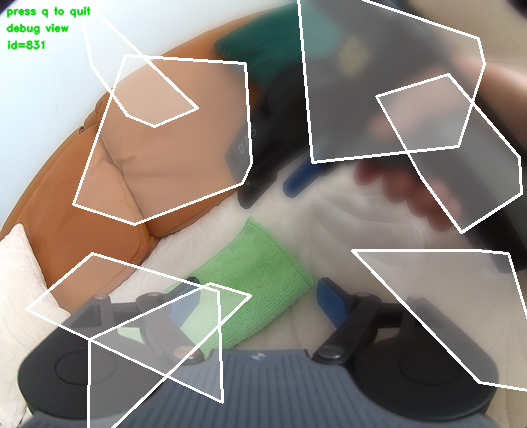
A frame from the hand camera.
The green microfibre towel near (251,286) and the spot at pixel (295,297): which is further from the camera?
green microfibre towel near (251,286)
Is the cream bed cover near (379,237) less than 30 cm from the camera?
yes
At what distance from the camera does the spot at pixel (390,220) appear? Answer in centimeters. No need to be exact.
17
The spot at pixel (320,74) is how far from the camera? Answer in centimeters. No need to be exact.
9
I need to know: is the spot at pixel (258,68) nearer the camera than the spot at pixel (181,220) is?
yes
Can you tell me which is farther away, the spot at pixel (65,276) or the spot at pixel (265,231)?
spot at pixel (65,276)
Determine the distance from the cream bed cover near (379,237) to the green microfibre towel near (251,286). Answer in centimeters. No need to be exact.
11
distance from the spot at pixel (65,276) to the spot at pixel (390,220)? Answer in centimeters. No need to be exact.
57
